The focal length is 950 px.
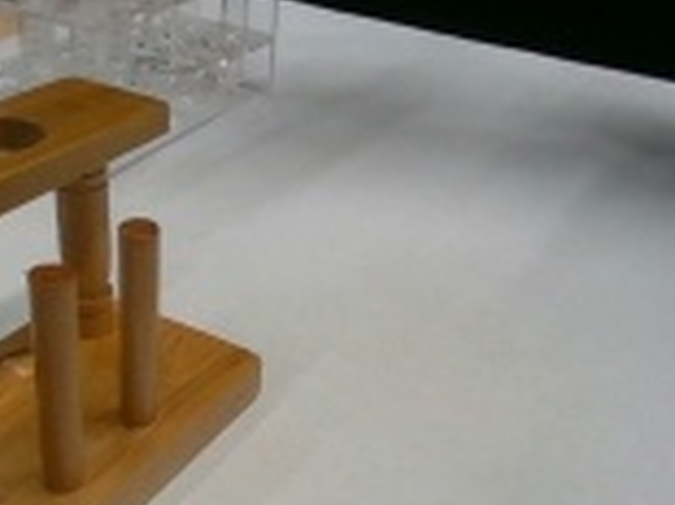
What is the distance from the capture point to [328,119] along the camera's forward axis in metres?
0.493

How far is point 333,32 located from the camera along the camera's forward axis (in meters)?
0.630

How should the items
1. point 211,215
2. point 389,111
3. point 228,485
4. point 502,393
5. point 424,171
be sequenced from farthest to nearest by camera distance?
point 389,111 → point 424,171 → point 211,215 → point 502,393 → point 228,485

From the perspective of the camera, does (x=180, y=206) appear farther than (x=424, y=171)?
No

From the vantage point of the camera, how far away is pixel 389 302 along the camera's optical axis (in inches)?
13.36

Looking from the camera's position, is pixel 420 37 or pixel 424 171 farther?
pixel 420 37

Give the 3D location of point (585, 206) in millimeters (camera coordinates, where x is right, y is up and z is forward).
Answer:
(109, 20, 426)

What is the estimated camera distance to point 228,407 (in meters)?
0.266

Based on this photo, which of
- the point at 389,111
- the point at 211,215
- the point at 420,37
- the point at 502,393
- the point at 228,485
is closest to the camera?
the point at 228,485

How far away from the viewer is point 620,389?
0.997 ft

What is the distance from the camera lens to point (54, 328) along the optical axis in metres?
0.197

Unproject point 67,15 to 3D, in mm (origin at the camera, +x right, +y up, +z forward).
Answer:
(-106, 92, 368)

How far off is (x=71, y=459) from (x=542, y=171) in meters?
0.299

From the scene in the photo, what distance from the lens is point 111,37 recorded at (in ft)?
1.251

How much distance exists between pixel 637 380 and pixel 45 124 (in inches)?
7.87

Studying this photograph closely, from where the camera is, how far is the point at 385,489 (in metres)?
0.253

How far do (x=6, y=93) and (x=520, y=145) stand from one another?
0.817ft

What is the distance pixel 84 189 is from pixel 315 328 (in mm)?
100

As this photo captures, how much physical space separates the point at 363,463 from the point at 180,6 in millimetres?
273

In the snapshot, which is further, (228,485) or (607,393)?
(607,393)

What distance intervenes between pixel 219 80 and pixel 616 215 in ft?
0.700

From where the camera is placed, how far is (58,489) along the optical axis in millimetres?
218

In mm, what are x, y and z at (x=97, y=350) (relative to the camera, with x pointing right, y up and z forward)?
(-70, -29, 272)
